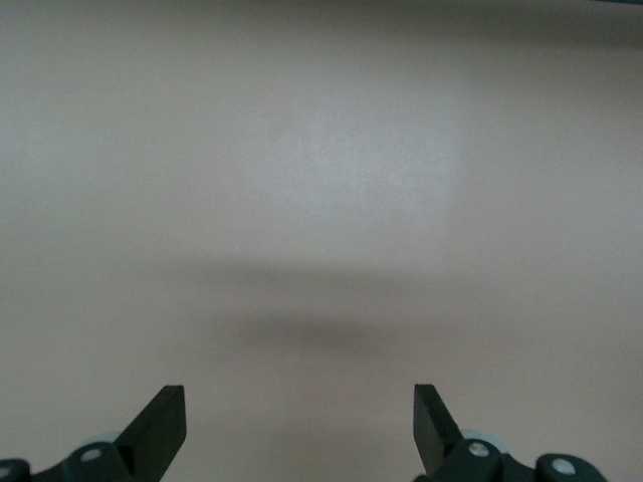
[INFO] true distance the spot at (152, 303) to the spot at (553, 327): 543 millimetres
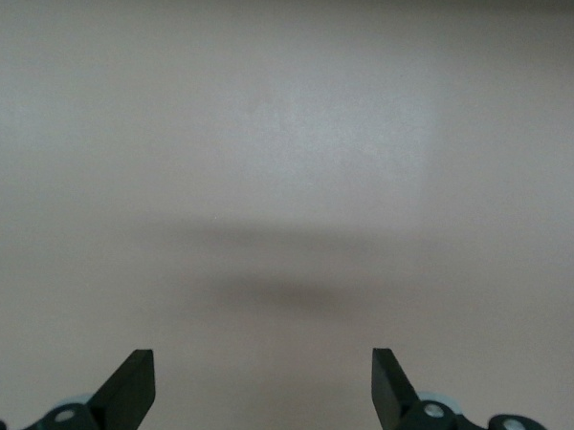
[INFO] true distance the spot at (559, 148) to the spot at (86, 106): 631 millimetres
